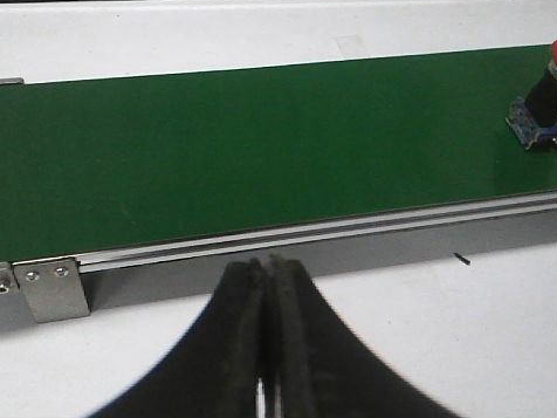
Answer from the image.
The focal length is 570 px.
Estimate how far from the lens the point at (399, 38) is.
596 mm
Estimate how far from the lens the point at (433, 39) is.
601 mm
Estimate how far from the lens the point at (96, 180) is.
358 mm
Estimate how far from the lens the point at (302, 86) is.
432 mm
